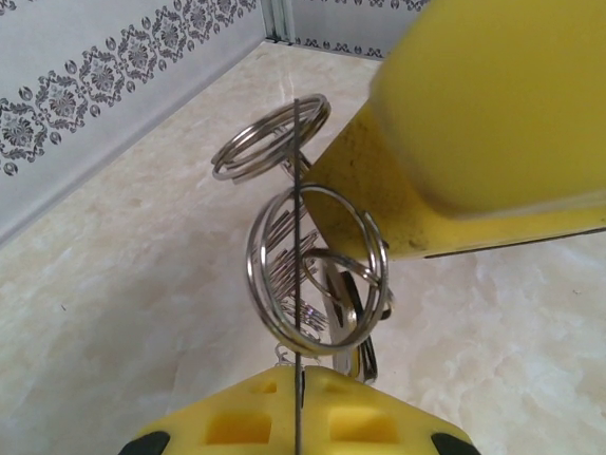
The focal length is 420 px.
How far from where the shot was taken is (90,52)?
1.569 ft

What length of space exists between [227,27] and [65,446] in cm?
59.6

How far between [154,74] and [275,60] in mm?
178

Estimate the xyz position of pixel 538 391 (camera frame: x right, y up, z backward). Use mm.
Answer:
(157, -109, -273)

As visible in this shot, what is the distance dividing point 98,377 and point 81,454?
0.180 ft

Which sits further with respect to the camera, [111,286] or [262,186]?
[262,186]

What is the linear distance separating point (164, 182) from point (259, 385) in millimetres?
418

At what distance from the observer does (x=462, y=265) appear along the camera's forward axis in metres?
0.346

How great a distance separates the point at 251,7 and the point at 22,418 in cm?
64.4

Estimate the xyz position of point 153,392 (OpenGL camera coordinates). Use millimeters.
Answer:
(-110, -121, -300)

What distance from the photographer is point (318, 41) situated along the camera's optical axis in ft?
2.394

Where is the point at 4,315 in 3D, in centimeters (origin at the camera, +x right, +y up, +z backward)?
(-26.6, -7.8, -36.2)

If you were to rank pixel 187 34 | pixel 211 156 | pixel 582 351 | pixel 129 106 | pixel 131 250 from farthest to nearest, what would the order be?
pixel 187 34
pixel 129 106
pixel 211 156
pixel 131 250
pixel 582 351

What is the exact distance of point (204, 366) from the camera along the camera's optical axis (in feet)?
1.016

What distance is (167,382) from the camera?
11.97 inches

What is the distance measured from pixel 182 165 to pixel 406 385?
0.341 m

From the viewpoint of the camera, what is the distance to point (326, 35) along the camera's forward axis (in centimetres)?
71.3

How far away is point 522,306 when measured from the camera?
1.035 ft

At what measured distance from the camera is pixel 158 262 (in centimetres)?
38.4

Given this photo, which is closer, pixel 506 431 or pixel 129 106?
pixel 506 431

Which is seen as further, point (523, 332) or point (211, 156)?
point (211, 156)

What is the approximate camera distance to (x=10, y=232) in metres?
0.442

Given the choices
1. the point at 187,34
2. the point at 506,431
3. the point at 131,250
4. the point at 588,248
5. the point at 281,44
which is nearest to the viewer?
the point at 506,431
